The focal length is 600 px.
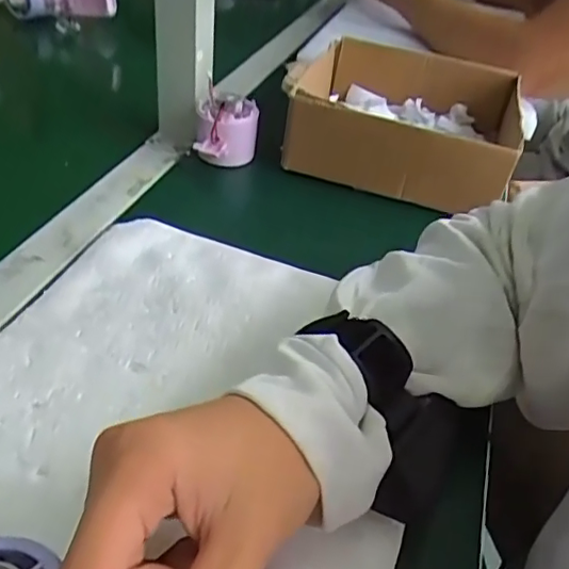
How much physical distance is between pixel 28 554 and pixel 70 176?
0.84 metres

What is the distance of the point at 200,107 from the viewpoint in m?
0.53

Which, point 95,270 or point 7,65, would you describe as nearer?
point 95,270

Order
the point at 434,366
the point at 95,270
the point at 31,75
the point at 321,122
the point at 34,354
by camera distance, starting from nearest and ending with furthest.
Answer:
the point at 434,366, the point at 34,354, the point at 95,270, the point at 321,122, the point at 31,75

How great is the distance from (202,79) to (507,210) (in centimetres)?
29.3

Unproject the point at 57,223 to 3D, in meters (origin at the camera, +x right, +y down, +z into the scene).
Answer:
(-0.171, -0.046, 0.449)

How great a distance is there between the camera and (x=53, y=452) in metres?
0.30

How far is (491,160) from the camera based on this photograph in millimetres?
494

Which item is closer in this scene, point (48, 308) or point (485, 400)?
point (485, 400)

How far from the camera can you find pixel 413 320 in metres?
0.30

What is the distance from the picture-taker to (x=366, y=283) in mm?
330

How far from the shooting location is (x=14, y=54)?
0.84m

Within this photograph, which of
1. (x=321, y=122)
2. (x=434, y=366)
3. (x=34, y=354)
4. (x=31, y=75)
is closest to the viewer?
(x=434, y=366)

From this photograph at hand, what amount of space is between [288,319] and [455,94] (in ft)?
1.53

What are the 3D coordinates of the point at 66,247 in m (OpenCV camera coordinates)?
(-0.160, -0.027, 0.440)

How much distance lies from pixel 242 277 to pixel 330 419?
0.19m

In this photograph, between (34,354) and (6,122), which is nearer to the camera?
(34,354)

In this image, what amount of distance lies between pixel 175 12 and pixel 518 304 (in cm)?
37.0

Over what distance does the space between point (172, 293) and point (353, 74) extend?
431 millimetres

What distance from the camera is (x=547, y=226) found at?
0.31 m

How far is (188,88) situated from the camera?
0.54 metres

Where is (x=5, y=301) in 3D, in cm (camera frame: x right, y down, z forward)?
(-18.1, 1.1, 38.7)

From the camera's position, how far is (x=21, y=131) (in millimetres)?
936
